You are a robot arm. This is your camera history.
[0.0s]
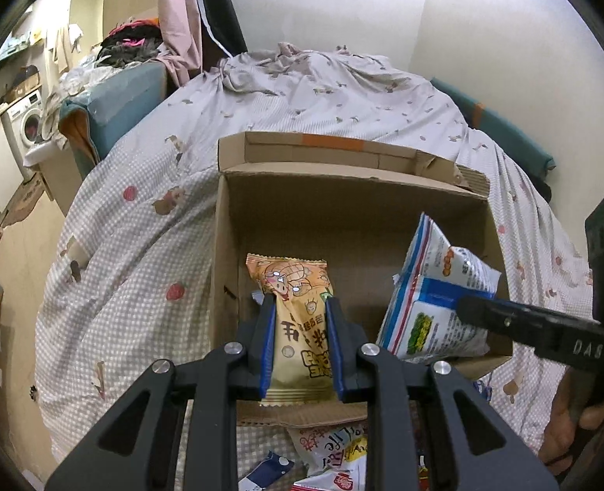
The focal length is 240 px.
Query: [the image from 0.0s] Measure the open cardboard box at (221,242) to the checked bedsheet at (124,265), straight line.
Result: My estimate is 18.6 cm.
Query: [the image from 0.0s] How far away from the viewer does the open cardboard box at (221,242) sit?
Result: Somewhere near 17.0 cm.
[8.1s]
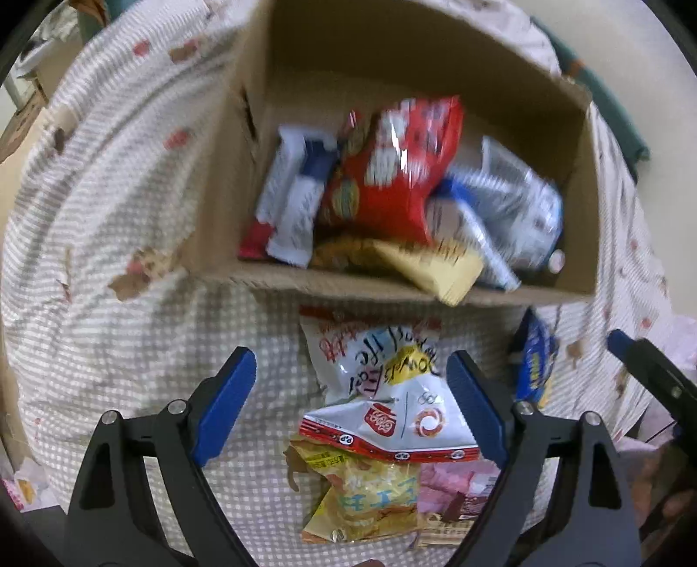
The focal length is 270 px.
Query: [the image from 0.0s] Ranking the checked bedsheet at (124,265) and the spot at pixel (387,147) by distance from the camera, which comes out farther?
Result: The spot at pixel (387,147) is further away.
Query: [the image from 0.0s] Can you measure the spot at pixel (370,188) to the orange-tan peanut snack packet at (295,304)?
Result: Approximately 13.0 cm.
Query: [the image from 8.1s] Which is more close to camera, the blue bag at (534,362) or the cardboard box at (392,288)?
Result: The cardboard box.
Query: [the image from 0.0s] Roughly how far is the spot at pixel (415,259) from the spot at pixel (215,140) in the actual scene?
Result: Roughly 48.5 cm.
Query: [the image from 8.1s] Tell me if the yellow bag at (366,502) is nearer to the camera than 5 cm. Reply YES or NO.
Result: NO
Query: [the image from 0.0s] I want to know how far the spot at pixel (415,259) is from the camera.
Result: I'd say 15.0 cm.
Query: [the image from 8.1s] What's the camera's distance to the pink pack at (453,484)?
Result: The depth is 16.4 cm.
